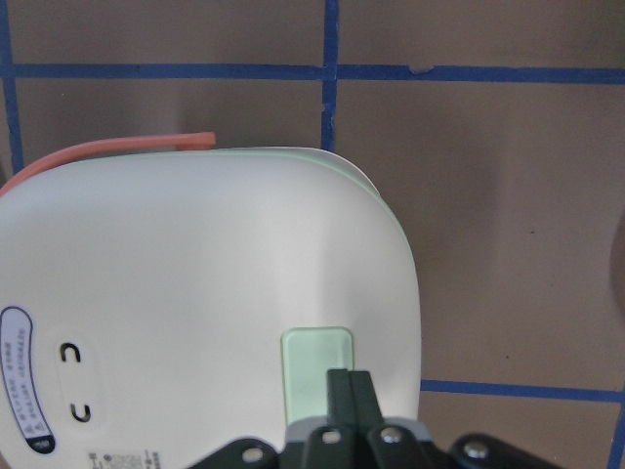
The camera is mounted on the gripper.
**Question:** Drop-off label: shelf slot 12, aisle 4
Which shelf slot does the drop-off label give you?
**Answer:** Slot 12

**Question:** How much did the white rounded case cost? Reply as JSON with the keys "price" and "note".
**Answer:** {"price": null, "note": "can't tell from the photo"}

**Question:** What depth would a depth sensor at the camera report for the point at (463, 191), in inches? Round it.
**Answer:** 13

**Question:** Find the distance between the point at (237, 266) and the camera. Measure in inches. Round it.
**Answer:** 6

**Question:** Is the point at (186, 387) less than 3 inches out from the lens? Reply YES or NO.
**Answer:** NO

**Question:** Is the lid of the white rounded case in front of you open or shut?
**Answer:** Shut

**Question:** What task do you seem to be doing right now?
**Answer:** Gripping or opening a white case

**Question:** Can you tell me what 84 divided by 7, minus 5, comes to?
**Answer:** 7

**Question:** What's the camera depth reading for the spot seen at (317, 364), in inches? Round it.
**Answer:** 7

